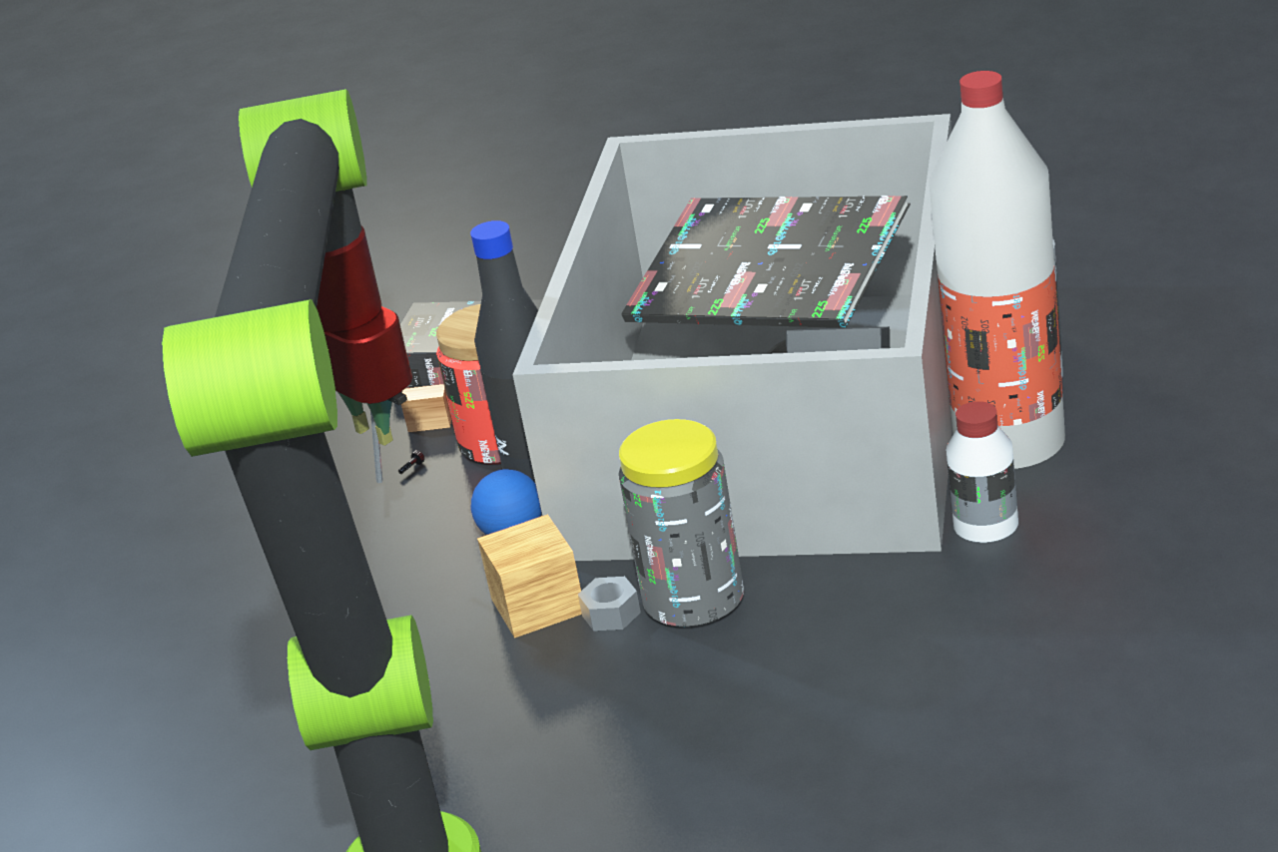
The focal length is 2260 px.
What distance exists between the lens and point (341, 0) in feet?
9.47

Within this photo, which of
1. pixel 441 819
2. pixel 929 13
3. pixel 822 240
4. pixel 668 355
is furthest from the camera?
pixel 929 13

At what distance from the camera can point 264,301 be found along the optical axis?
3.927 feet

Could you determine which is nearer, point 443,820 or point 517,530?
point 443,820

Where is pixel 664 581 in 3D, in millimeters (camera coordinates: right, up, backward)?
(18, -112, -1631)

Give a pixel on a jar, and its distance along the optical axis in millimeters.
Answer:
(680, 523), 1600 millimeters

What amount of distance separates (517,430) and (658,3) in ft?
3.46

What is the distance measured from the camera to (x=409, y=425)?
1.95 m

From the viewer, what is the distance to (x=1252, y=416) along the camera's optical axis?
177.6 cm

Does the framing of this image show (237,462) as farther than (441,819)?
No

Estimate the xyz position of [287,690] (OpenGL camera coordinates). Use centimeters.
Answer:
(-25.9, -19.5, -166.5)

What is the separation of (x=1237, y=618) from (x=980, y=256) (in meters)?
0.32

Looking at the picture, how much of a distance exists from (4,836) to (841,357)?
26.57 inches

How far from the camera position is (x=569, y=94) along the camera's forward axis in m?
2.52

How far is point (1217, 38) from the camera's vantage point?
238.5 cm

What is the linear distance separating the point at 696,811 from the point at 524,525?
0.30 meters

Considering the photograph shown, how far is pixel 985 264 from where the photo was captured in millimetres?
1672

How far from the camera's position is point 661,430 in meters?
1.63

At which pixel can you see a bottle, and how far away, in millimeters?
(981, 475), 1658 millimeters
